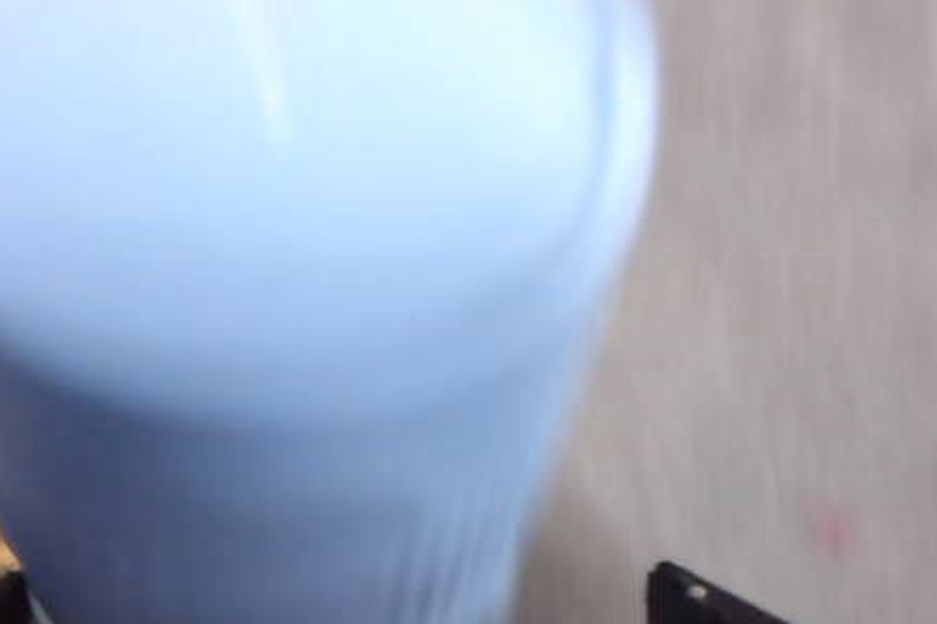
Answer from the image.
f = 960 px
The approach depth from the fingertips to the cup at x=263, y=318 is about 0.10 m.
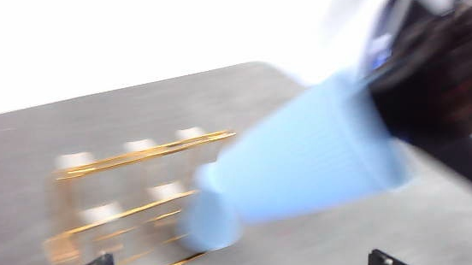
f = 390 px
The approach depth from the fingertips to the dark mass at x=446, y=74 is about 0.14 m.
